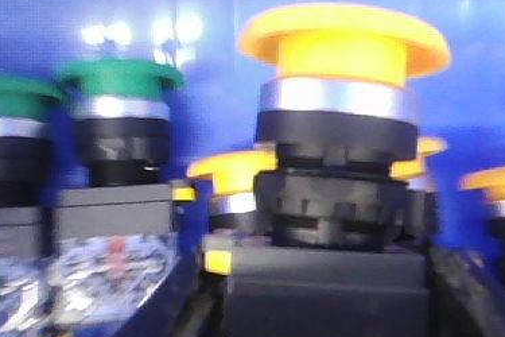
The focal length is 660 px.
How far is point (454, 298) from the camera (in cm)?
10.2
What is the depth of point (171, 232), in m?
0.193
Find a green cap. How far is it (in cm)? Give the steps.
Location: (123, 77)
Endpoints: (120, 95), (122, 59)
Size in pixels = √((122 − 120)² + (95 − 59)²) = 36 px
True size ≈ 1.1 cm
Distance from the camera = focal length × true size ÷ size in pixels = 660 × 1.1 ÷ 36 = 20.2 cm
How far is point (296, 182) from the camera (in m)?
0.108
